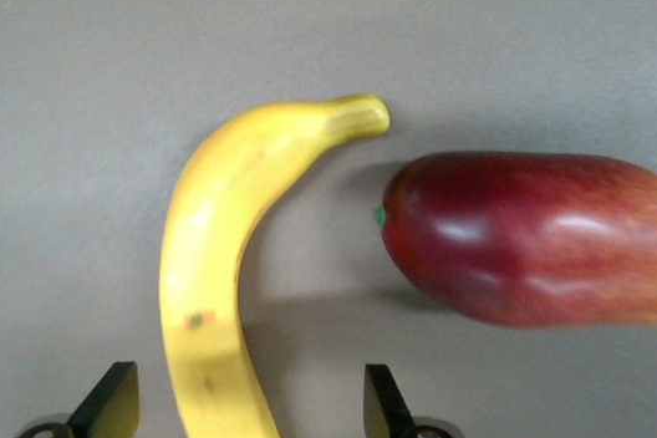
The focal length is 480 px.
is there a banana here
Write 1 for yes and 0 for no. 1
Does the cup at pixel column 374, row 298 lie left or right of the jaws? No cup in view, so I can't say.
